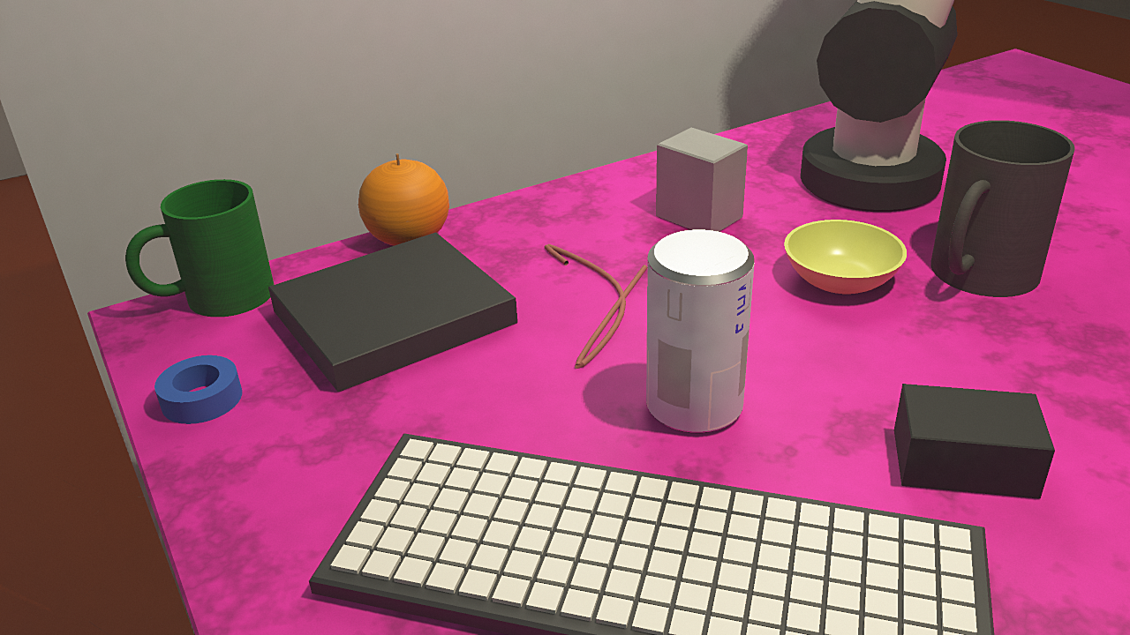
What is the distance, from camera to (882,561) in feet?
1.78

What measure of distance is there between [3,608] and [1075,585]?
4.843ft

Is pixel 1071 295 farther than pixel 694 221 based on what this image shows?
No

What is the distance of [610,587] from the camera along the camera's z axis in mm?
533

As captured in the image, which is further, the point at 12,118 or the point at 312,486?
the point at 12,118

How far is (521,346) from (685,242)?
0.18 metres

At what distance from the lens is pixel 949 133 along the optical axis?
1.06 meters

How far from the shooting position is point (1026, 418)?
0.60 meters

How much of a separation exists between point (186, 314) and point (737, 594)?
0.51 meters

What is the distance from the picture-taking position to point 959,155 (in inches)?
29.95

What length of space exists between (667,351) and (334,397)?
0.24 meters

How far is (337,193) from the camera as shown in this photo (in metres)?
1.11

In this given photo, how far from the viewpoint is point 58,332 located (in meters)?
2.10

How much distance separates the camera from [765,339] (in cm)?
75.1

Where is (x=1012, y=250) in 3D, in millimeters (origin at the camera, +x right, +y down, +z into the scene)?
(342, -51, 765)

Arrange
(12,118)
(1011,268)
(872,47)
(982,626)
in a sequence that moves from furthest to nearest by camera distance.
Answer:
(12,118)
(872,47)
(1011,268)
(982,626)

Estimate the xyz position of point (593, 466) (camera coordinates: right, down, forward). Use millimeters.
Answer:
(18, 92, 619)
